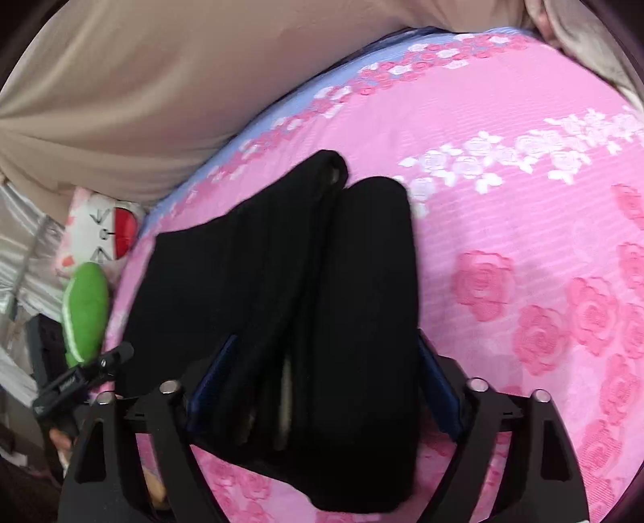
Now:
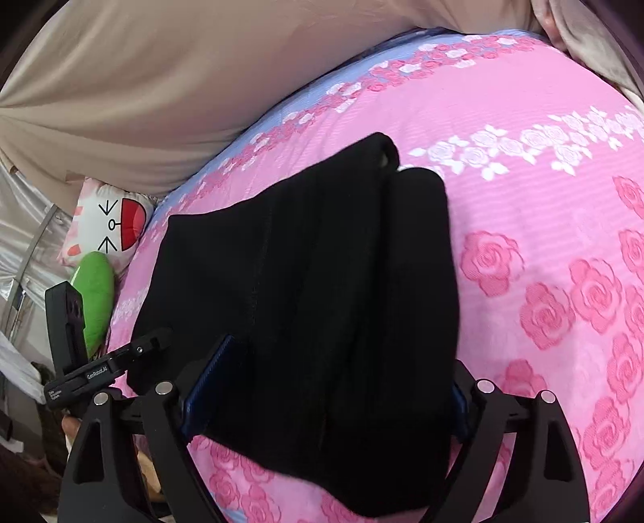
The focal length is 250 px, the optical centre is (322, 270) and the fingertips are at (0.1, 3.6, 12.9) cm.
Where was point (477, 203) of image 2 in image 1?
[471, 219]
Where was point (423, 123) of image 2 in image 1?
[414, 129]
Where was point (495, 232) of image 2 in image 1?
[490, 251]
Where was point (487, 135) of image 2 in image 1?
[481, 143]
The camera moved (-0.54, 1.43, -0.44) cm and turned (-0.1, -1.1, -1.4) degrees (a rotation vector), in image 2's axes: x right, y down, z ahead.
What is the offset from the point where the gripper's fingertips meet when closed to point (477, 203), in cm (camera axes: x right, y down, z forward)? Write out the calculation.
In image 1: (471, 219)
Lens distortion: too large to triangulate
Estimated depth ~ 13.8 cm
Right of the camera ~ 10.3 cm
Down from the camera ~ -4.5 cm
From the fingertips = (right, down, depth) - fingertips = (10.3, -4.5, 13.8) - (0.1, 3.6, 12.9) = (10.2, -8.1, 0.9) cm
If I closed now, would that point be between the fingertips? no
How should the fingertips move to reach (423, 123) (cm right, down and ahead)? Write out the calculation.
In image 1: (414, 129)
Lens distortion: too large to triangulate
Estimated depth ~ 21.0 cm
Right of the camera ~ 10.4 cm
Down from the camera ~ -15.3 cm
From the fingertips = (right, down, depth) - fingertips = (10.4, -15.3, 21.0) - (0.1, 3.6, 12.9) = (10.3, -18.9, 8.1) cm
If I closed now, would that point be between the fingertips? no
